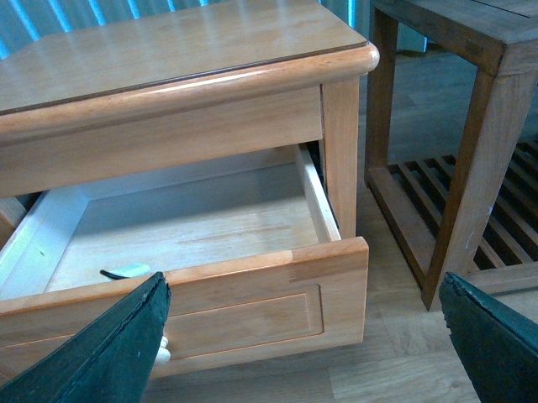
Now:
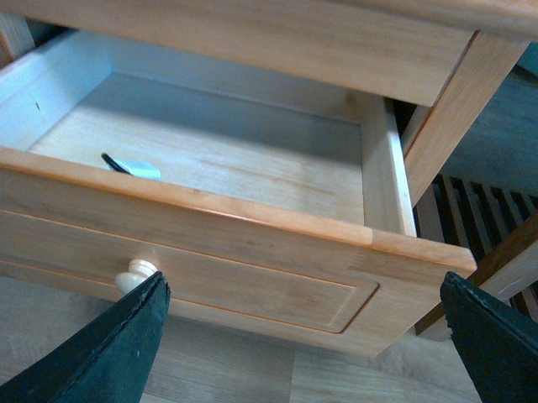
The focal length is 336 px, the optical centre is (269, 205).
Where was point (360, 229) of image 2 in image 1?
[283, 253]
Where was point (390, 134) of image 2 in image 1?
[307, 167]
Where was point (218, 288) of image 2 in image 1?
[215, 334]
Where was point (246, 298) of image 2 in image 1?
[239, 333]
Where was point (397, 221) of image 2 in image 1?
[326, 232]
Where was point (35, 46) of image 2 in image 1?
[27, 210]
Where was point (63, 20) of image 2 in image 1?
[40, 187]
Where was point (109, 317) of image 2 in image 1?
on the gripper
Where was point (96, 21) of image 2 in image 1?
[64, 180]
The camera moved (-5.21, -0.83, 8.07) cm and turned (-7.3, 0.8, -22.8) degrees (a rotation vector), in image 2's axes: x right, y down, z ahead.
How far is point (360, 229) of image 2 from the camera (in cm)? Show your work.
In image 1: (283, 253)
Lens distortion: small
Corrected for the turn = (283, 253) rotated by (7.3, -0.8, 22.8) degrees = (267, 212)
Parallax in x = 267 - 360 = -93 px
Pixels from centre = 267 - 269 = -2 px
Depth = (focal length × move right - pixels from centre × move ahead) / parallax = (336 × (-5.21) - (-2) × 8.07) / (-93) = (-1750.56 - (-16.14)) / (-93) = -1734.42 / (-93) = 18.6 cm
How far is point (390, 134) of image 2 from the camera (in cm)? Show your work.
In image 1: (307, 167)
Lens distortion: small
Corrected for the turn = (307, 167) rotated by (7.3, -0.8, 22.8) degrees = (324, 141)
Parallax in x = 324 - 390 = -66 px
Pixels from centre = 324 - 269 = 55 px
Depth = (focal length × move right - pixels from centre × move ahead) / parallax = (336 × (-5.21) - 55 × 8.07) / (-66) = (-1750.56 - 443.85) / (-66) = -2194.41 / (-66) = 33.2 cm
